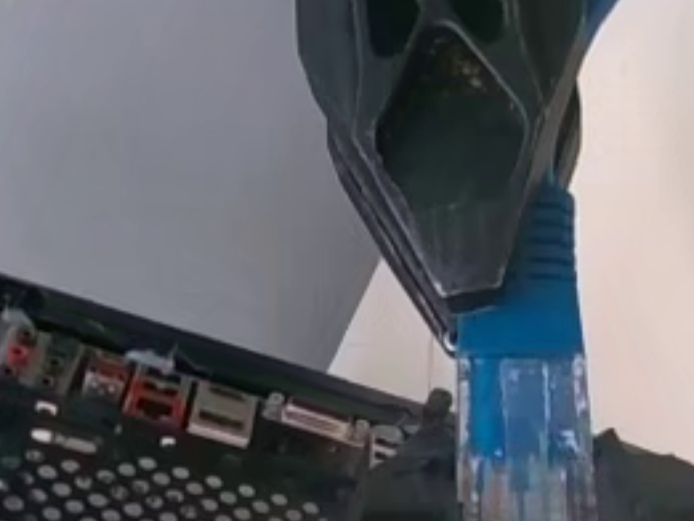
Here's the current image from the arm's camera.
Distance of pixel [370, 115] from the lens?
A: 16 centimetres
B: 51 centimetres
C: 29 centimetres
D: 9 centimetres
D: 9 centimetres
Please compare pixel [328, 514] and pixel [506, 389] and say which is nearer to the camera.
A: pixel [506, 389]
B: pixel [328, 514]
A: pixel [506, 389]
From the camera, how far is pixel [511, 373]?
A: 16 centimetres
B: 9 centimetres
B: 9 centimetres
